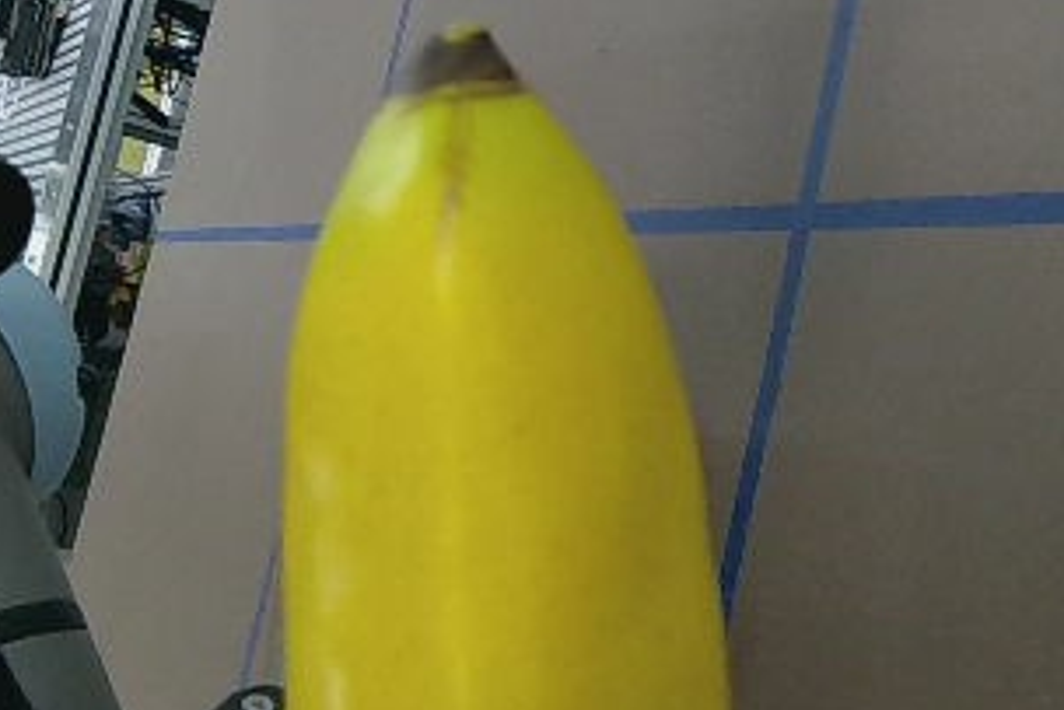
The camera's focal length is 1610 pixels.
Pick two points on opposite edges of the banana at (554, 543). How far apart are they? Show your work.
Real size ≈ 3.9 cm
Edge pixels: (285, 543), (708, 543)
Apparent size = 708 - 285 = 423 px
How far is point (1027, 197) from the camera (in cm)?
48.8
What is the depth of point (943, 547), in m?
0.481
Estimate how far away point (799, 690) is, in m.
0.519
